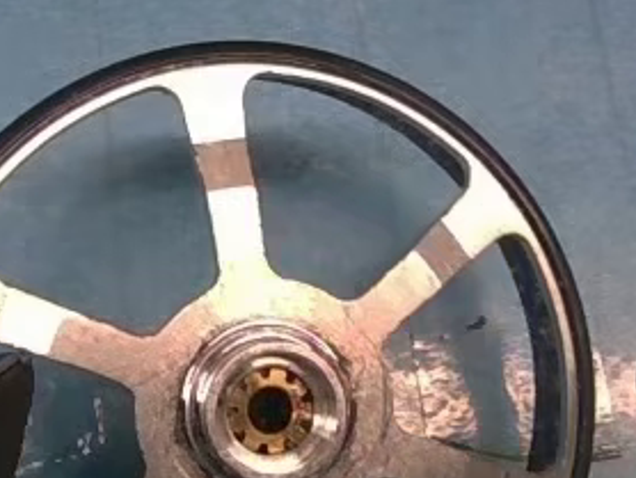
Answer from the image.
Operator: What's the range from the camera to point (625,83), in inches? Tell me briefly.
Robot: Looks like 5.9 inches.
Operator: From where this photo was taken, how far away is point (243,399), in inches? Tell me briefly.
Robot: The camera is 3.9 inches from point (243,399).
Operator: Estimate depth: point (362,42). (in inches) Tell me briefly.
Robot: 5.7 inches.
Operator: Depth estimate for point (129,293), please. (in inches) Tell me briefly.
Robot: 5.1 inches, roughly.
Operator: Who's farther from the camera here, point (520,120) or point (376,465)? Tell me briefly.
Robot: Probably point (520,120).
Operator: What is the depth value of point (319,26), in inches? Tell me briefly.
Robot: About 5.6 inches.
